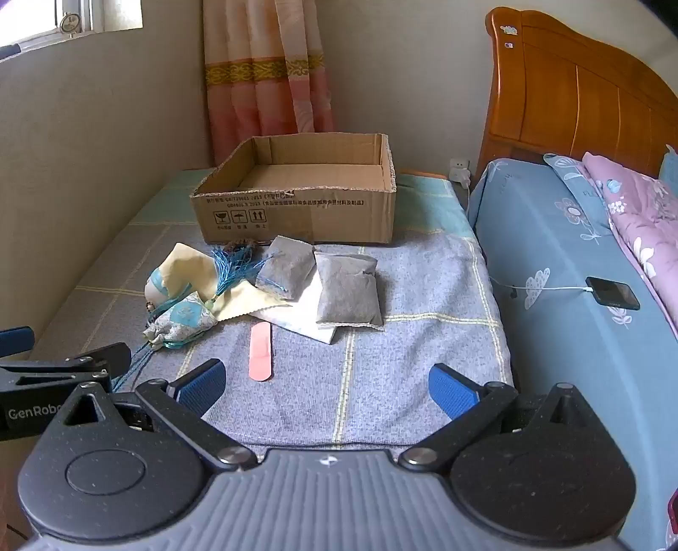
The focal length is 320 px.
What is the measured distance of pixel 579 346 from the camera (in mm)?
479

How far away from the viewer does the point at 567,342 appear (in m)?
0.524

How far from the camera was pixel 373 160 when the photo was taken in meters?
0.545

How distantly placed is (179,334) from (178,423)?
0.791 feet

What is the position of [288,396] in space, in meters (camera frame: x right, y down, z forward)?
(-0.036, 0.088, 0.253)

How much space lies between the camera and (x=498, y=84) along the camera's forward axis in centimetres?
79.3

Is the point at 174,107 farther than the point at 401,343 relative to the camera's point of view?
Yes

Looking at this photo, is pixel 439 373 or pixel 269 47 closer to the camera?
pixel 439 373

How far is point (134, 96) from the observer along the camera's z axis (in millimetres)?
433

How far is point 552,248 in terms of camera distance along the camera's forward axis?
23.91 inches

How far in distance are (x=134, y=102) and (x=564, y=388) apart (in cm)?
70.1

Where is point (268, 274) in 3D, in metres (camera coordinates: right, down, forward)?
(-0.067, -0.018, 0.332)

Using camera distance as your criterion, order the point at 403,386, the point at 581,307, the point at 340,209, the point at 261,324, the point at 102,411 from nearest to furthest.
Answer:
1. the point at 102,411
2. the point at 403,386
3. the point at 261,324
4. the point at 340,209
5. the point at 581,307

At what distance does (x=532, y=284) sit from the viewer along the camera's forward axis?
69.2cm

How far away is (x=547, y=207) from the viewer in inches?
28.16

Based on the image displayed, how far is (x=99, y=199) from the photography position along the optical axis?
0.406m

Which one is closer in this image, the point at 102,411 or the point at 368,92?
the point at 102,411

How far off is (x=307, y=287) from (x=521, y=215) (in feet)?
2.389

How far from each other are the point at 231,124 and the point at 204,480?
0.901 m

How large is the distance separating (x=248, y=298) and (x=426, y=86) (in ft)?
3.682

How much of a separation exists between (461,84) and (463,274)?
1.036m

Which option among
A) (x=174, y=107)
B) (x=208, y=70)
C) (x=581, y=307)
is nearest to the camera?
(x=581, y=307)

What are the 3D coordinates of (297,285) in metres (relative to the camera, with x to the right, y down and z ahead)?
(-0.035, -0.007, 0.333)
